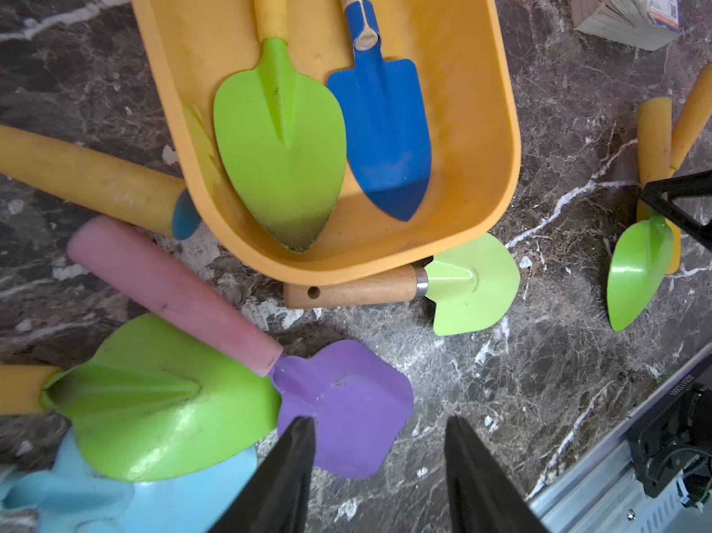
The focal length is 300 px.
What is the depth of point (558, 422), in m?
0.27
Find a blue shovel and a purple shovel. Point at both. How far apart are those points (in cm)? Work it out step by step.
Blue shovel: at (378, 92), depth ≈ 19.2 cm
Purple shovel: at (339, 387), depth ≈ 16.9 cm
Gap across the image ≈ 16.8 cm
Depth gap = 19.2 - 16.9 = 2.3 cm
Distance = √(gap across the image² + depth gap²) = √(16.8² + 2.3²) = 17.0 cm
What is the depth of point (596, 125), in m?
0.30
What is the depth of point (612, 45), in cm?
30.8
